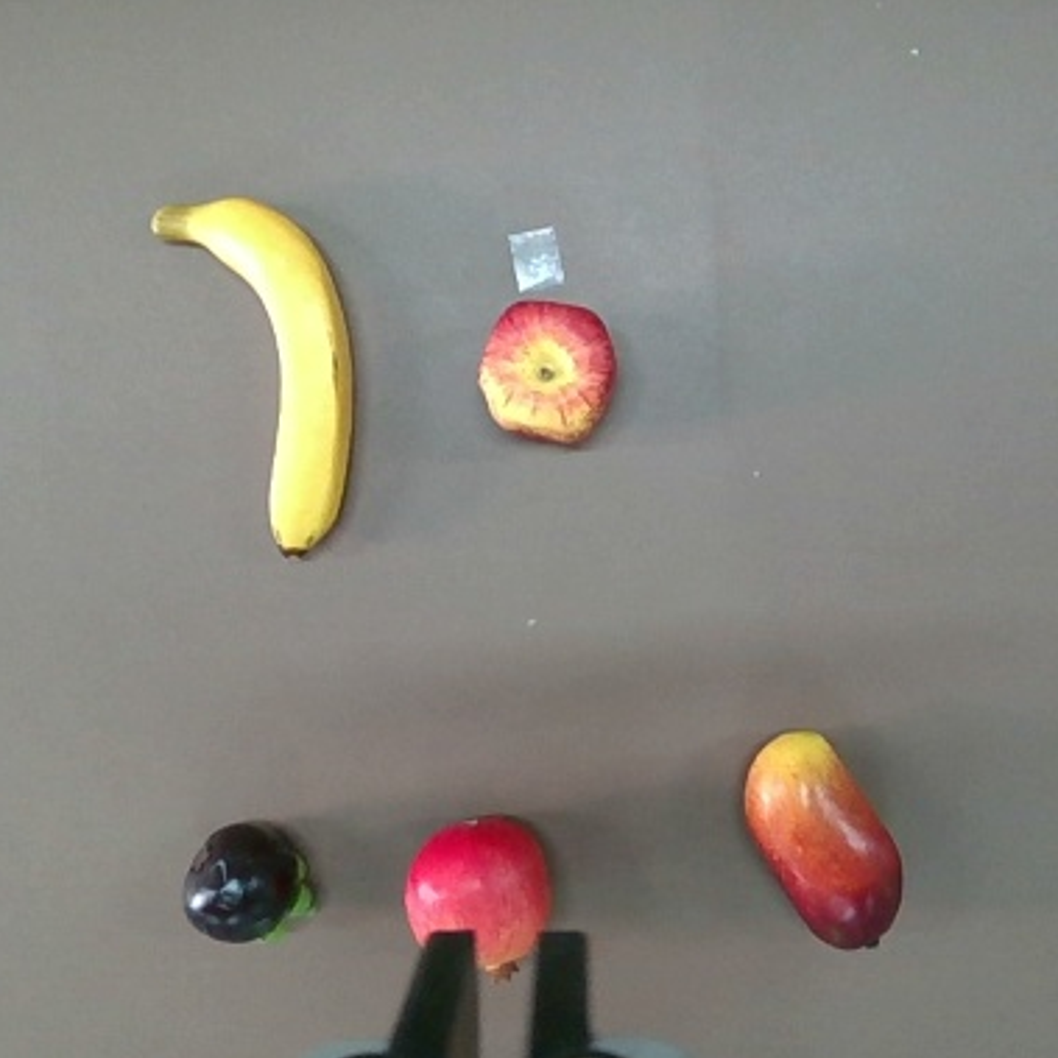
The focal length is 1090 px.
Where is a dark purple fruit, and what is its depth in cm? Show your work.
Location: (247, 889)
Edges: (185, 897), (306, 867)
Apparent size = sqrt((306 - 185)**2 + (897 - 867)**2) = 125 px
Actual size ~ 6.4 cm
Distance = focal length * actual size / apparent size = 1090 * 6.4 / 125 = 55.8 cm
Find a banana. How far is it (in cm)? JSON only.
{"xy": [241, 233], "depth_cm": 54.7}
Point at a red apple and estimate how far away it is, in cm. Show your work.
Location: (551, 353)
Edges: (535, 438), (561, 306)
Apparent size = sqrt((561 - 535)**2 + (438 - 306)**2) = 135 px
Actual size ~ 6.4 cm
Distance = focal length * actual size / apparent size = 1090 * 6.4 / 135 = 51.7 cm
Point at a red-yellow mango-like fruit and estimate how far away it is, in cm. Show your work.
Location: (830, 852)
Edges: (768, 745), (881, 937)
Apparent size = sqrt((881 - 768)**2 + (937 - 745)**2) = 223 px
Actual size ~ 11.4 cm
Distance = focal length * actual size / apparent size = 1090 * 11.4 / 223 = 55.7 cm
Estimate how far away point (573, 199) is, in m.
0.556
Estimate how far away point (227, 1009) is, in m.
0.636
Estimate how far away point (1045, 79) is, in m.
0.536
